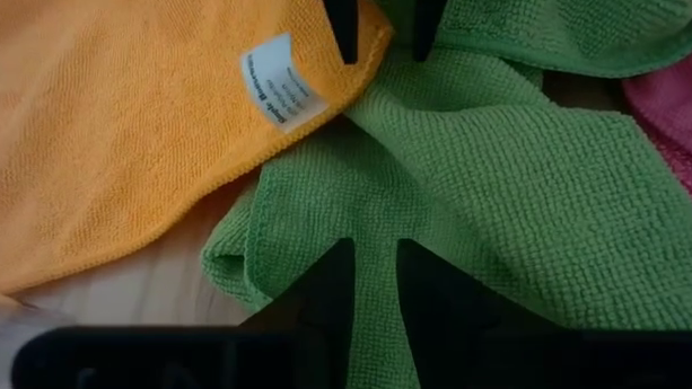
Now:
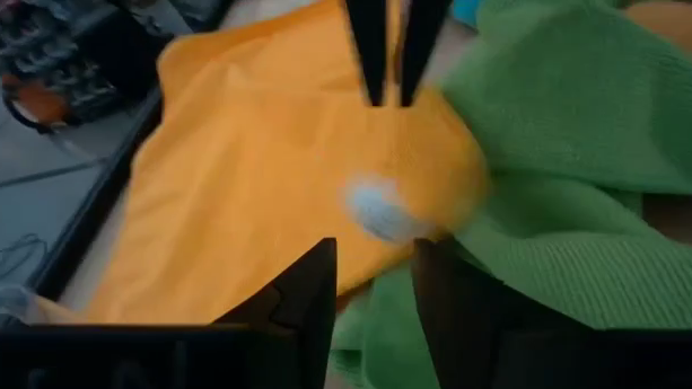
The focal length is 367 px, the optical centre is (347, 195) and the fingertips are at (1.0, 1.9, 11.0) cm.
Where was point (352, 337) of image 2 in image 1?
[232, 241]
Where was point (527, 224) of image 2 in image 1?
[430, 104]
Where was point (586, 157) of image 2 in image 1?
[494, 23]
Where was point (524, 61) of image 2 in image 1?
out of view
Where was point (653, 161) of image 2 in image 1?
[557, 36]
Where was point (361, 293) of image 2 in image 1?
[247, 194]
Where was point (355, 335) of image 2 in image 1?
[235, 238]
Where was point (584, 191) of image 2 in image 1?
[490, 63]
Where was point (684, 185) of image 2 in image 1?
[580, 64]
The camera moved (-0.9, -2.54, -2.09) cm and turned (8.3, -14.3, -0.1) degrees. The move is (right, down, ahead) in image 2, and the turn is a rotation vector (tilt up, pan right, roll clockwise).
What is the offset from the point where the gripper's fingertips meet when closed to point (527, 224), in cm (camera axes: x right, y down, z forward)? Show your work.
Same point in image 1: (430, 104)
Lens distortion: small
Corrected for the turn = (430, 104) rotated by (-8.3, 14.3, 0.1) degrees = (531, 154)
Disparity in y = 154 - 224 = -70 px
Pixels from centre = 154 - 195 = -41 px
Depth = (focal length × move down - pixels from centre × move ahead) / disparity = (367 × (-2.54) - (-41) × (-2.09)) / (-70) = (-932.18 - 85.69) / (-70) = -1017.87 / (-70) = 14.5 cm
Right of the camera = (x - centre x) × depth / focal length = (527 - 347) × 14.5 / 367 = 7.1 cm
Down from the camera = (y - centre y) × depth / focal length = (224 - 195) × 14.5 / 367 = 1.1 cm
Offset = (right, down, depth) - fingertips = (7.1, 1.1, 14.5) - (1.0, 1.9, 11.0) = (6.1, -0.8, 3.5) cm
If I closed now, would that point be between the fingertips? no
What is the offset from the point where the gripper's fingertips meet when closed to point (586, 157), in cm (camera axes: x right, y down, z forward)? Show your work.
Same point in image 1: (494, 23)
Lens distortion: small
Corrected for the turn = (494, 23) rotated by (-8.3, 14.3, 0.1) degrees = (602, 65)
Disparity in y = 65 - 157 = -92 px
Pixels from centre = 65 - 195 = -130 px
Depth = (focal length × move down - pixels from centre × move ahead) / disparity = (367 × (-2.54) - (-130) × (-2.09)) / (-92) = (-932.18 - 271.7) / (-92) = -1203.88 / (-92) = 13.1 cm
Right of the camera = (x - centre x) × depth / focal length = (586 - 347) × 13.1 / 367 = 8.5 cm
Down from the camera = (y - centre y) × depth / focal length = (157 - 195) × 13.1 / 367 = -1.4 cm
Offset = (right, down, depth) - fingertips = (8.5, -1.4, 13.1) - (1.0, 1.9, 11.0) = (7.5, -3.3, 2.1) cm
If I closed now, would that point be between the fingertips? no
